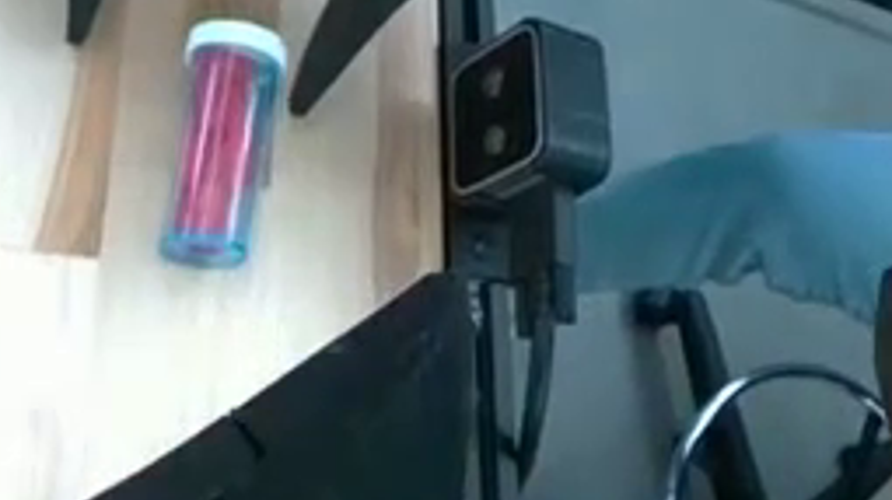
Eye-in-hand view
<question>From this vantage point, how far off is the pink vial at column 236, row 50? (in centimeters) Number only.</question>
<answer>30.5</answer>
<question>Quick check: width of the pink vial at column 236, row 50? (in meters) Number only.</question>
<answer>0.023</answer>
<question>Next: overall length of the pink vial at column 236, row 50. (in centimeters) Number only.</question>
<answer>6.5</answer>
